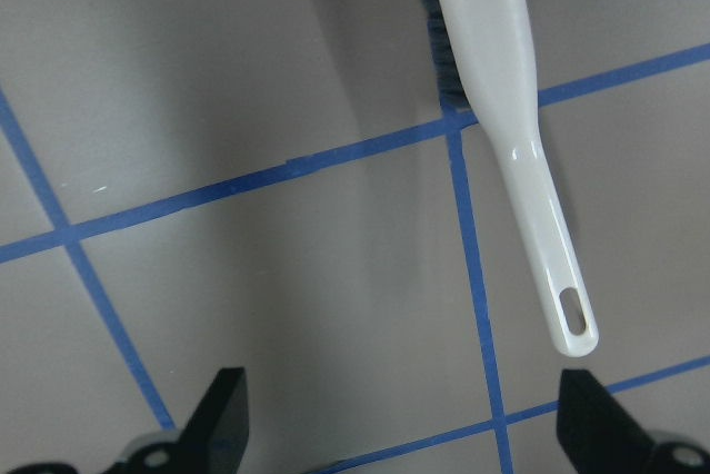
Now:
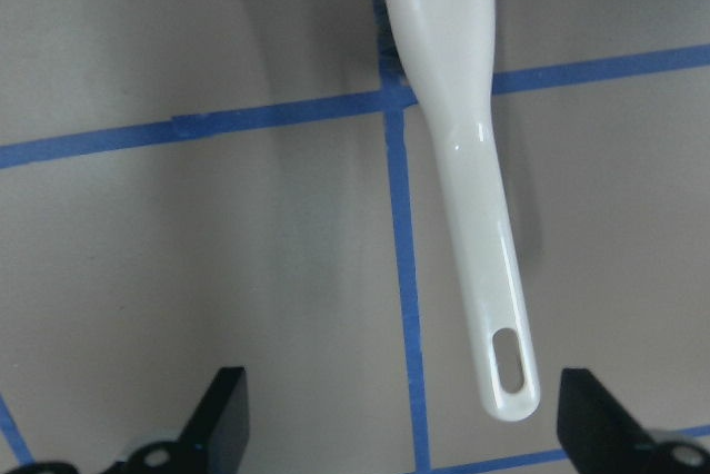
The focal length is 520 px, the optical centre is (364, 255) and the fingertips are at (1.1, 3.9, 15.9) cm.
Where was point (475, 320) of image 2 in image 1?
[544, 283]
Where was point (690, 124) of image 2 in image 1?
[684, 110]
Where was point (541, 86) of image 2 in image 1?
[565, 98]
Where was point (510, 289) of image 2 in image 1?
[568, 260]
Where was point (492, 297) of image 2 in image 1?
[556, 266]
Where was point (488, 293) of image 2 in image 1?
[552, 263]
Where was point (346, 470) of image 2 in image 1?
[434, 425]
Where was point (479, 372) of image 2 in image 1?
[550, 322]
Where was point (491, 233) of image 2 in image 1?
[549, 217]
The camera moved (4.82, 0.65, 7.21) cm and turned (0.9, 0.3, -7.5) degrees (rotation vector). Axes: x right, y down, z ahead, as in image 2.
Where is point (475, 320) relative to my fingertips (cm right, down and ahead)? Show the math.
In image 1: (544, 283)
Lens distortion: small
Without the rotation = (544, 283) rotated by (-0.9, -0.3, 7.5) degrees = (535, 314)
Disparity in x = 535 − 475 = 60 px
Pixels from centre = 535 − 364 = 171 px
Depth = (focal length × move right − pixels from centre × move ahead) ÷ disparity = (520 × 4.82 − 171 × 7.21) ÷ 60 = (2506.4 − 1232.91) ÷ 60 = 1273.49 ÷ 60 = 21.2 cm
Right of the camera = (x − centre x) × depth ÷ focal length = (475 − 364) × 21.2 ÷ 520 = 4.5 cm
Down from the camera = (y − centre y) × depth ÷ focal length = (320 − 255) × 21.2 ÷ 520 = 2.6 cm
Offset = (right, down, depth) − fingertips = (4.5, 2.6, 21.2) − (1.1, 3.9, 15.9) = (3.4, -1.3, 5.3) cm
Would closing now pinch that exact spot? no
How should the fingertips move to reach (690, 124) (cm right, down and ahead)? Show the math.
In image 1: (684, 110)
Lens distortion: small
Without the rotation = (684, 110) rotated by (-0.9, -0.3, 7.5) degrees = (695, 162)
Disparity in y = 162 − 124 = 38 px
Pixels from centre = 162 − 255 = -93 px
Depth = (focal length × move down − pixels from centre × move ahead) ÷ disparity = (520 × 0.65 − (-93) × 7.21) ÷ 38 = (338 − (-670.53)) ÷ 38 = 1008.53 ÷ 38 = 26.5 cm
Right of the camera = (x − centre x) × depth ÷ focal length = (690 − 364) × 26.5 ÷ 520 = 16.6 cm
Down from the camera = (y − centre y) × depth ÷ focal length = (124 − 255) × 26.5 ÷ 520 = -6.7 cm
Offset = (right, down, depth) − fingertips = (16.6, -6.7, 26.5) − (1.1, 3.9, 15.9) = (15.5, -10.6, 10.6) cm
Would closing now pinch that exact spot? no
